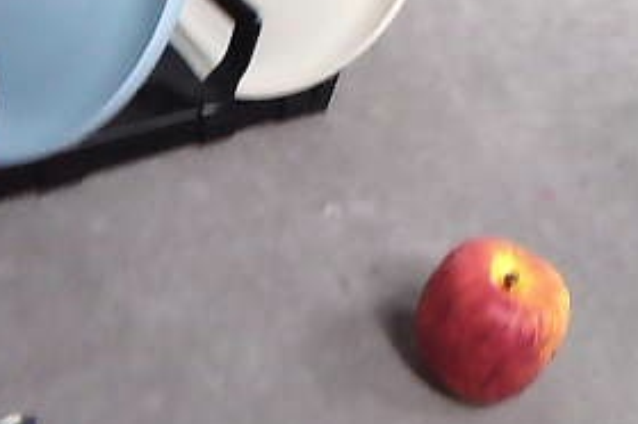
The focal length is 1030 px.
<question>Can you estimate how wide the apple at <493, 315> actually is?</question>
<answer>The apple at <493, 315>: about 6.7 centimeters.</answer>
